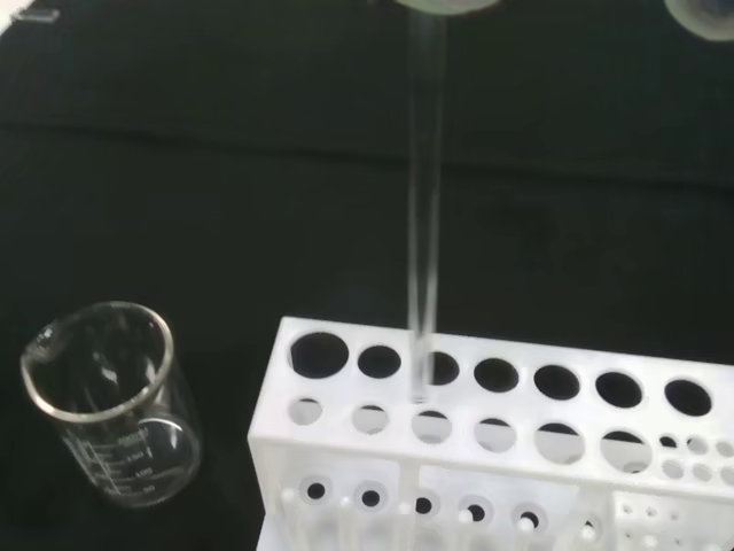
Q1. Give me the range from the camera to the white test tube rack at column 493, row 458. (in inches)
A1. ~12.0 inches.

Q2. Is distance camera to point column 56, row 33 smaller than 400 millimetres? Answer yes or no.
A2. No.

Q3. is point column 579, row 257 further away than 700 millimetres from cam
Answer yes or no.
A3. No.

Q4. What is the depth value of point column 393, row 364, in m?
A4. ~0.356 metres.

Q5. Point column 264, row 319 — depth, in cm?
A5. ~47.0 centimetres.

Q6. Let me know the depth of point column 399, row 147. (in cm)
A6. ~59.7 centimetres.

